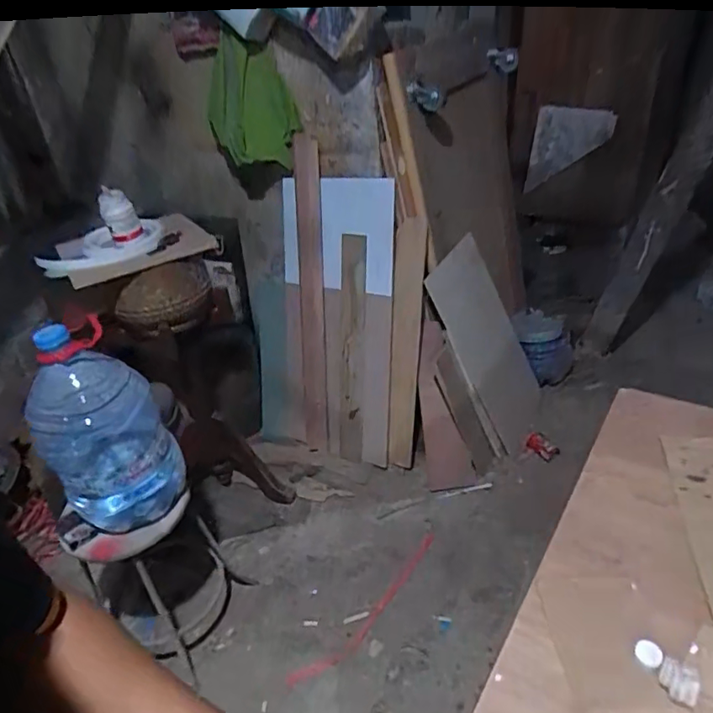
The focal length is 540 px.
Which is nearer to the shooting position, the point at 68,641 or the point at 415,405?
the point at 68,641

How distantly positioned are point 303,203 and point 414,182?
361 mm

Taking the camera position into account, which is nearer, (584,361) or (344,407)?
(344,407)

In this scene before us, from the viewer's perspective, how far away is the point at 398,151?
129.6 cm

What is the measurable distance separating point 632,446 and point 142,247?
3.724 feet

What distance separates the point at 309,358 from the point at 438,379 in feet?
1.440

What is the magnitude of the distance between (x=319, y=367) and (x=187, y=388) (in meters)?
0.443

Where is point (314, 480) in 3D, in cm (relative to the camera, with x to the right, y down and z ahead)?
(-14.1, 41.3, 181.3)

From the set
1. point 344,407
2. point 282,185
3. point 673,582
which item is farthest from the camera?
point 344,407

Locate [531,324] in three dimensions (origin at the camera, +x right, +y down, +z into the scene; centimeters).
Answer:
(65.5, -12.1, 203.5)

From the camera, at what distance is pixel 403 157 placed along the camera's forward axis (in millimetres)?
1306

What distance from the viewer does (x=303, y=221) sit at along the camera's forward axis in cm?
162.9

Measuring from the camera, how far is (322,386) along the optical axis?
6.163 ft

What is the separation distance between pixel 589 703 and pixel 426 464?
128.8cm

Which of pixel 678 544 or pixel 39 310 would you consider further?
pixel 39 310

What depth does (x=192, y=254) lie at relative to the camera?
1336 mm

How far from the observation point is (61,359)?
1003mm

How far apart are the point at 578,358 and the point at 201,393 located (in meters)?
1.508

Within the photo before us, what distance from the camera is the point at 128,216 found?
50.16 inches

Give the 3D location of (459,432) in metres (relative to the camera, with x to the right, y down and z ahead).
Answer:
(0.350, 0.258, 1.848)

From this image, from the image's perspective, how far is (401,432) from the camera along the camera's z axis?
1901 mm

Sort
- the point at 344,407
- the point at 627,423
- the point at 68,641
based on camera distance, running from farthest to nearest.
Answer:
the point at 344,407 > the point at 627,423 > the point at 68,641

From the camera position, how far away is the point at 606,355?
84.92 inches
